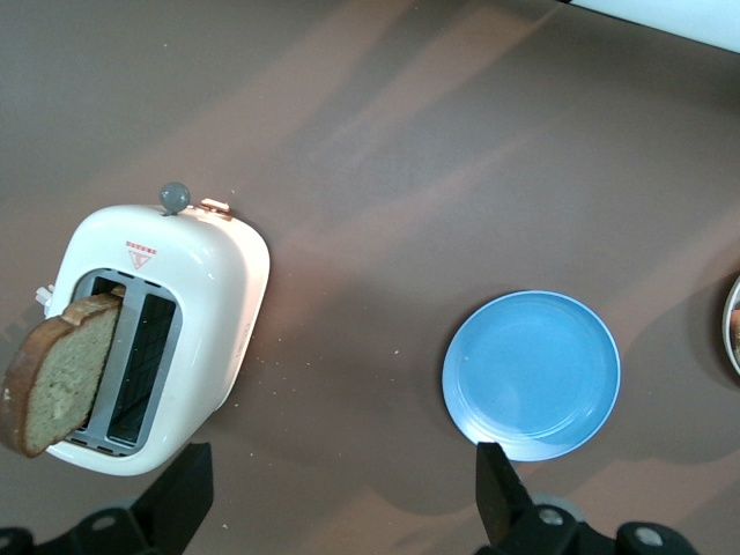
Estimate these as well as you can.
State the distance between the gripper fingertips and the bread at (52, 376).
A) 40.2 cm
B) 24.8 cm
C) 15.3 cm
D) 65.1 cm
B)
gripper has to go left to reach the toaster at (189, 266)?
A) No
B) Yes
B)
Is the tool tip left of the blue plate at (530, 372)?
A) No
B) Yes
B)
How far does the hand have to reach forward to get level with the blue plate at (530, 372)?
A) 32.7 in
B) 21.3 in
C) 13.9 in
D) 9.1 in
C)
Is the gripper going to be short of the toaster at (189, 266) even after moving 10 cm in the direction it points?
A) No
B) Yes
B)
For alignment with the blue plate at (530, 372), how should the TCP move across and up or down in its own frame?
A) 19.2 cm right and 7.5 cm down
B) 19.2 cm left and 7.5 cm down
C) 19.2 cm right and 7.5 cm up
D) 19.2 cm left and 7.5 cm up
A)
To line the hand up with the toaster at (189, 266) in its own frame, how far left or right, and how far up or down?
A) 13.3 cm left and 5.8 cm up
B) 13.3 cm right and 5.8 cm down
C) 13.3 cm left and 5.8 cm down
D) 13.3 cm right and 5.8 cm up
A)
